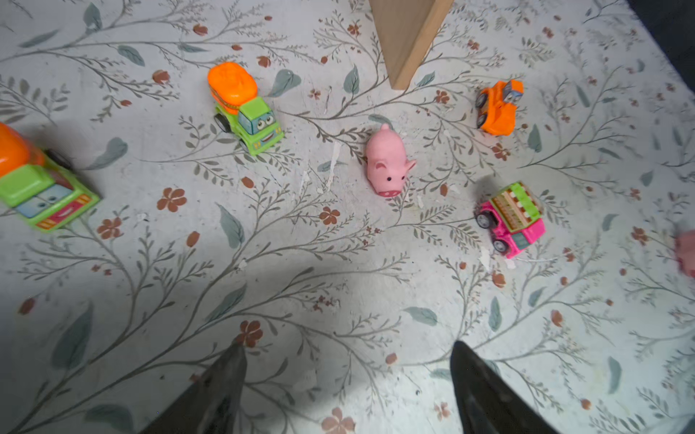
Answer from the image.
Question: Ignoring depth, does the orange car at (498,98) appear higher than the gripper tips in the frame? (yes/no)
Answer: yes

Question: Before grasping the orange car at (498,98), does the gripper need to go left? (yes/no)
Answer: no

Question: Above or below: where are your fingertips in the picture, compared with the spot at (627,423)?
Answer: above

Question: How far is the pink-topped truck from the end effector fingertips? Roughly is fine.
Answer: 160 mm

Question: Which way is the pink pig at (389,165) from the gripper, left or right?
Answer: right

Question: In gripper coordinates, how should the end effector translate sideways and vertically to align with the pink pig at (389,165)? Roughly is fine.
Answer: 32 mm right / 40 mm up

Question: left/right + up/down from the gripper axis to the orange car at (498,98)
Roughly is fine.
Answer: 141 mm right / 79 mm up

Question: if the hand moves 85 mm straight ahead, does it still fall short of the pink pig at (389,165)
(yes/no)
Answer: yes

